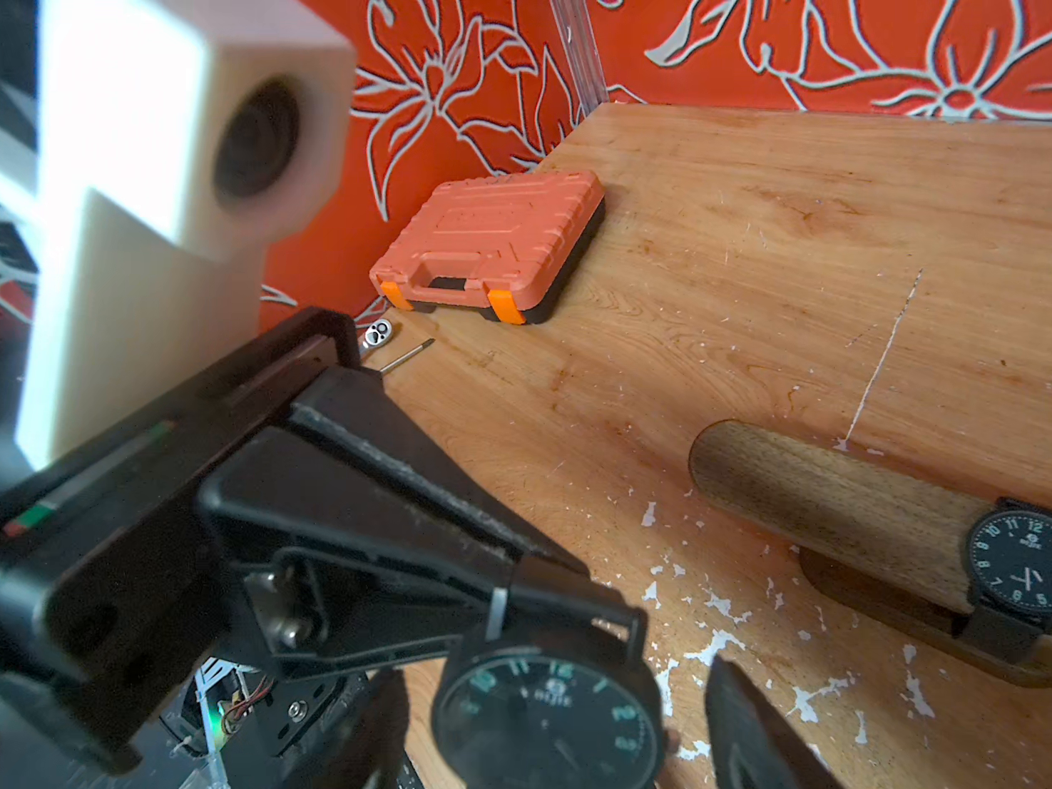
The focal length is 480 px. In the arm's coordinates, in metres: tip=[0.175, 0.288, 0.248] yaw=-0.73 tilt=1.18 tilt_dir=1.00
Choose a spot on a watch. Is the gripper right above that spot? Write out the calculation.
Watch: at (1028, 554)
Going straight down, the gripper lands at: (714, 786)
Gap right in the picture ≈ 0.148 m
Gap up in the picture ≈ 0.063 m
Picture right, in the arm's axes = (cos(yaw), sin(yaw)) = (cos(-0.73), sin(-0.73)) = (0.745, -0.667)
Picture up, in the arm's axes = (-sin(yaw), cos(yaw)) = (0.667, 0.745)
Move = gap right · picture right + gap up · picture up = 0.148 · (0.745, -0.667) + 0.063 · (0.667, 0.745) = (0.152, -0.052) m
New position = tip + move = (0.175, 0.288) + (0.152, -0.052) = (0.327, 0.236) m
Distance to move = √(0.152² + (-0.052)²) = 0.161 m
Lined up (within 0.02 m)? 0.161 ≥ 0.02, so no
